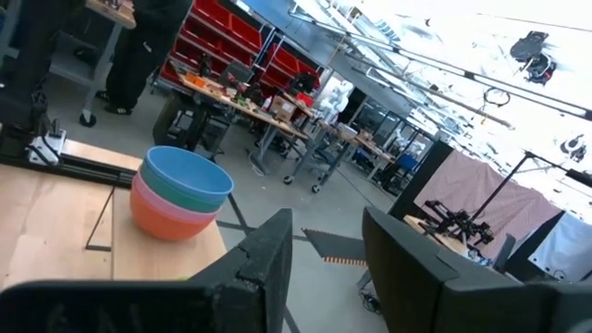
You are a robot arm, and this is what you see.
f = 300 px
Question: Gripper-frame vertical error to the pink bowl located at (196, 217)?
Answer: 18.0 centimetres down

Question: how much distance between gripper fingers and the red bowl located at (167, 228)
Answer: 42.2 centimetres

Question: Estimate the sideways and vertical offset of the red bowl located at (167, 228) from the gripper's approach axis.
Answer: 21.3 centimetres left, 19.5 centimetres down

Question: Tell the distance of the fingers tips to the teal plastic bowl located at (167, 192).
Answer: 38.4 centimetres

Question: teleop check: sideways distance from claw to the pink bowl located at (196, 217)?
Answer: 16.8 centimetres left

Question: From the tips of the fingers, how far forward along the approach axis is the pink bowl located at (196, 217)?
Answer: 31.2 centimetres

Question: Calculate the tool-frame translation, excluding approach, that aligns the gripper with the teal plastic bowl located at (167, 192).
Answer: 20.1 centimetres left, 13.2 centimetres down

